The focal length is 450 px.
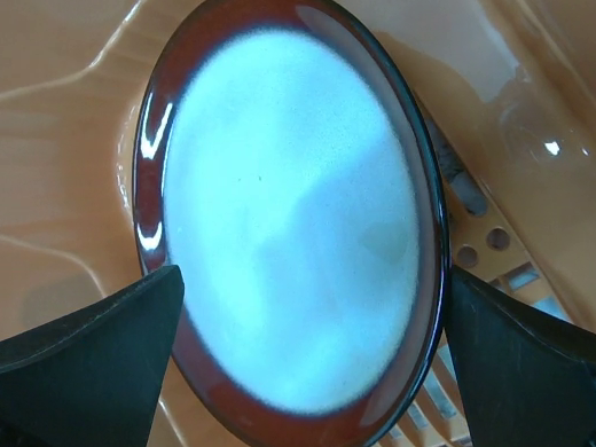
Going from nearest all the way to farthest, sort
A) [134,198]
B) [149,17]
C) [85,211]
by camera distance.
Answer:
1. [149,17]
2. [134,198]
3. [85,211]

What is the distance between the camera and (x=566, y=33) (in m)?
0.161

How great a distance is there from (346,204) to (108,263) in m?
0.170

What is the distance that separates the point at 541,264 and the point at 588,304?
0.077 feet

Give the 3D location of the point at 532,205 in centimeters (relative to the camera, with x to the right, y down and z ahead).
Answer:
(9.7, -0.7, 17.9)

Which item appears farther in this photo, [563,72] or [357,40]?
[563,72]

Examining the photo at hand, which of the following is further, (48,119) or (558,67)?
(48,119)

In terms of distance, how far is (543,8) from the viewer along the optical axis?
6.41 inches

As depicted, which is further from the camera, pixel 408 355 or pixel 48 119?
pixel 48 119

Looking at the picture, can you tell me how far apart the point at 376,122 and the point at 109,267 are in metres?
0.194

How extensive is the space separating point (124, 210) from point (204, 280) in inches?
3.60

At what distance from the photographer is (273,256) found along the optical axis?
0.204 meters

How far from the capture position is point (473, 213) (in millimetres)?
191

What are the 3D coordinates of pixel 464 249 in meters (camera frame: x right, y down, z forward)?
(0.074, 0.011, 0.196)

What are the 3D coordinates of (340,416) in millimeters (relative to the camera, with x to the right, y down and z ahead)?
(17, 77, 180)

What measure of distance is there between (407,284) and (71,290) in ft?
0.619

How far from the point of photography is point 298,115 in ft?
0.572

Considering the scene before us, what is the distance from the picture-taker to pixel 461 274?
128 mm

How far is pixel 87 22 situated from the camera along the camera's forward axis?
0.206m

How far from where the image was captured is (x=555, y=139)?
0.561 ft

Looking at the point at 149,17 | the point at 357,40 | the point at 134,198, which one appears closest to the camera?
the point at 357,40

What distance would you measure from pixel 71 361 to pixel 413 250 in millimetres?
103

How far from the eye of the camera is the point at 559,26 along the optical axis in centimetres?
16.1
